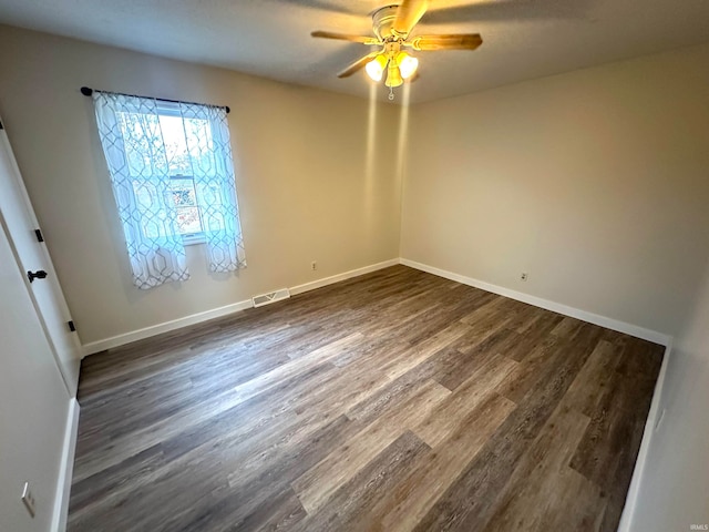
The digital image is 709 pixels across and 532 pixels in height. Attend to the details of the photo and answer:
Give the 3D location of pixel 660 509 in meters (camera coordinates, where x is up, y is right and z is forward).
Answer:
(-0.79, 0.99, 0.91)

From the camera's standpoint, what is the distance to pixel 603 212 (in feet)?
8.84

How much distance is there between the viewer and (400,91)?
3398 millimetres

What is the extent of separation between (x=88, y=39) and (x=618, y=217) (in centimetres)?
454

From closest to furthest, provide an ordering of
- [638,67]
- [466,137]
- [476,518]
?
[476,518] < [638,67] < [466,137]

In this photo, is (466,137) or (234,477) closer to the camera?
(234,477)

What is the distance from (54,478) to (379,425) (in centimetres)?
162

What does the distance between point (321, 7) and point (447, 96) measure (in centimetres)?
245

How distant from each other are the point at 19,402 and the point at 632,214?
4258 millimetres

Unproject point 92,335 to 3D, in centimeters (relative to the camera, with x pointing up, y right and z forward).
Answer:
(-60, -227, 245)

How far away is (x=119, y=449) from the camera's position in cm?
162

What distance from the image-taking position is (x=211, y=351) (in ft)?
8.13

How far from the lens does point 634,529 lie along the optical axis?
1.16 meters

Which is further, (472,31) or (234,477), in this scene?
(472,31)

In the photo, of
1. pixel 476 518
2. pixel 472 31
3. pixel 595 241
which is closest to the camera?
pixel 476 518

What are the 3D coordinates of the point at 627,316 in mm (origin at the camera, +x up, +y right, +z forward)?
(-485, 2628, 2717)

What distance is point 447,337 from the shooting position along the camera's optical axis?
2.66 meters

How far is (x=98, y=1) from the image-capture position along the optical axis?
1557 millimetres

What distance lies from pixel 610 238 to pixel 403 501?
2940 mm

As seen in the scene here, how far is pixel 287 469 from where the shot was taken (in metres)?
1.51

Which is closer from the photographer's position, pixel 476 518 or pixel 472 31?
pixel 476 518

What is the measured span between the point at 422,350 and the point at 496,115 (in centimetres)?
277

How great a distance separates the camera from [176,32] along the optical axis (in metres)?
1.91
